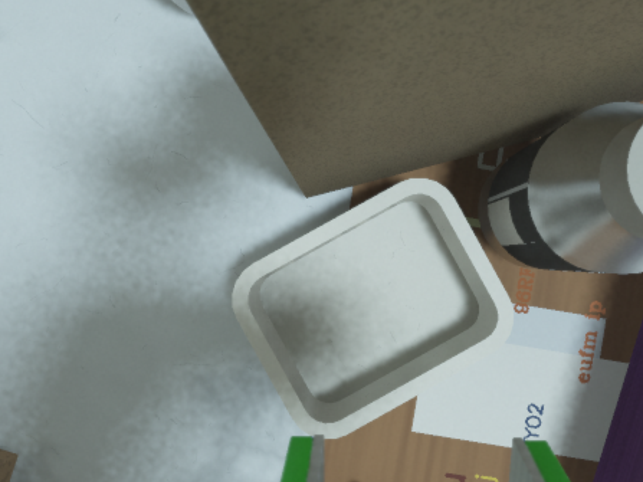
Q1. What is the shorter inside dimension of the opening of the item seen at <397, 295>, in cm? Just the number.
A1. 5.4

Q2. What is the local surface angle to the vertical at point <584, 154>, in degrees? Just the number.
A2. 27

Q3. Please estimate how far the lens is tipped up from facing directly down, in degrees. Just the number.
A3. 3

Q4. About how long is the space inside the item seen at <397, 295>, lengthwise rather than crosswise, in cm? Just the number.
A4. 7.2

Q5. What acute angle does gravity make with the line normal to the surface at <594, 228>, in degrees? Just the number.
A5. 63

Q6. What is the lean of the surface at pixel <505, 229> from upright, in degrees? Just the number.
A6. 0

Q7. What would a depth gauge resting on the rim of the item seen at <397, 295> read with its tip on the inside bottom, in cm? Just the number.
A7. 2.6

